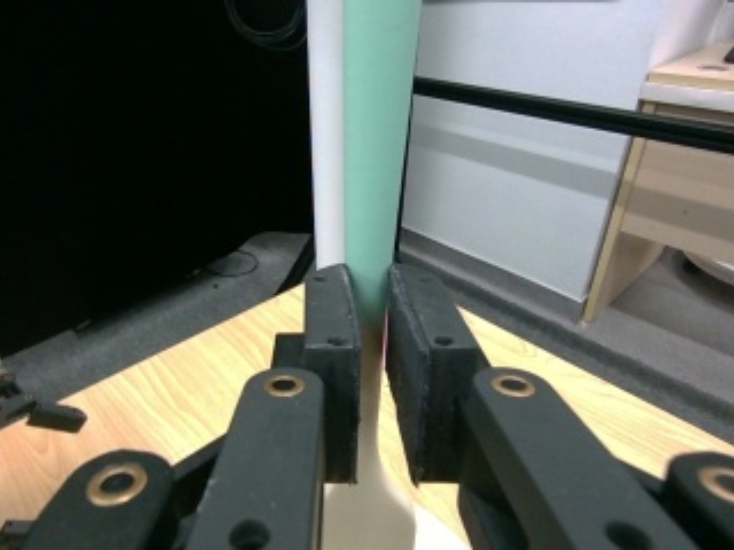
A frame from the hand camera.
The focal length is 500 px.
the surface at column 292, row 106–the surface at column 278, row 67 distance (m): 0.15
Euclidean distance the surface at column 145, row 58 to the surface at column 154, row 335 (m): 0.80
the surface at column 260, row 88 depth from viewpoint (m): 1.59
the surface at column 154, row 335 camera range (m): 1.49
the surface at column 613, row 305 depth (from camera) (m): 1.69
the surface at column 400, row 271 z distance from camera (m): 0.10
the surface at column 613, row 305 ↔ the surface at column 260, row 88 distance (m): 1.35
